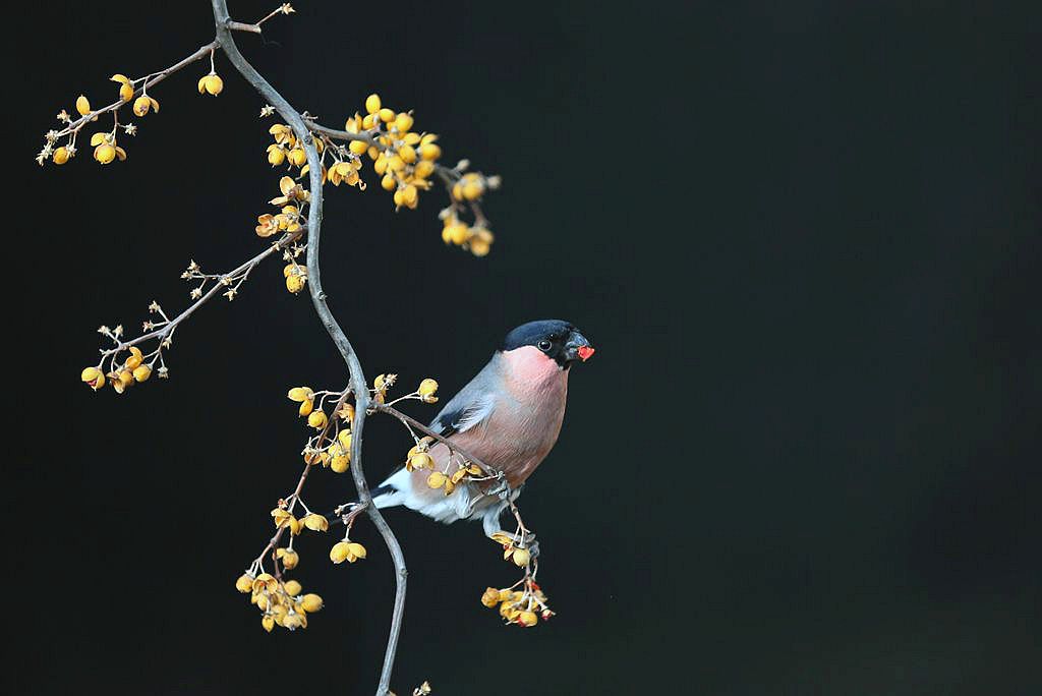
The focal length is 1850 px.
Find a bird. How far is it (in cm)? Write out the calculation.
Position in the image: (496, 427)
Opposite edges: (429, 517), (573, 325)
Size in pixels = sqrt((573 - 429)^2 + (517 - 325)^2) = 240 px
Actual size: about 10.0 cm
Depth = focal length * actual size / size in pixels = 1850 * 10.0 / 240 = 77.1 cm
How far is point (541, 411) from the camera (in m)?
0.770
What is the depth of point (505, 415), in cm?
76.8
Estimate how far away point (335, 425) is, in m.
0.690
